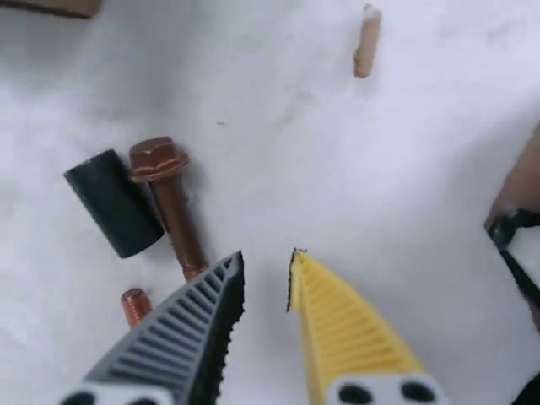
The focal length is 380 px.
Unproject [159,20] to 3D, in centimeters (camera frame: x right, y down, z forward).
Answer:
(-3.6, -5.9, 12.2)

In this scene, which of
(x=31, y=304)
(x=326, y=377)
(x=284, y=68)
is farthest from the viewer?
(x=31, y=304)

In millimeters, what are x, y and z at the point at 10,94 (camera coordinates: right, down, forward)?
(-90, -38, 131)

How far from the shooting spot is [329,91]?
127 mm

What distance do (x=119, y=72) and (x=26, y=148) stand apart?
45 mm

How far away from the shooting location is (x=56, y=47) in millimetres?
126

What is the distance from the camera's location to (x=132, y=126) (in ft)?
0.438

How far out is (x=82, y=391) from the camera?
75mm

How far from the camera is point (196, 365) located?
0.273ft

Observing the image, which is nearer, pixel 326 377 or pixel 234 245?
pixel 326 377

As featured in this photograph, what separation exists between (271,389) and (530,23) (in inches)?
6.58

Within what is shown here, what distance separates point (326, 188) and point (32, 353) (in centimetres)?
14.6

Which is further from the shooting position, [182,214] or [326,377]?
[182,214]

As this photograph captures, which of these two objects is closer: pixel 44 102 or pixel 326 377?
pixel 326 377

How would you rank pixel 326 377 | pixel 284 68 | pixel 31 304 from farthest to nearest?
1. pixel 31 304
2. pixel 284 68
3. pixel 326 377

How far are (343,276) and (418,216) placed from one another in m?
0.036

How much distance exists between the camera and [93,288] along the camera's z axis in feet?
0.507

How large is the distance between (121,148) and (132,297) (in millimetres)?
57

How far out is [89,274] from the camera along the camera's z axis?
15.3 centimetres

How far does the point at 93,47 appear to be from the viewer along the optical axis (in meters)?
0.126

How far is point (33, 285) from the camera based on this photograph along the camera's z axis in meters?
0.155

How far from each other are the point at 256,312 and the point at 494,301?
94 millimetres

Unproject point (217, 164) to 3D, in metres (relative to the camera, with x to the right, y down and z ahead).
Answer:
(-0.019, -0.014, 0.137)
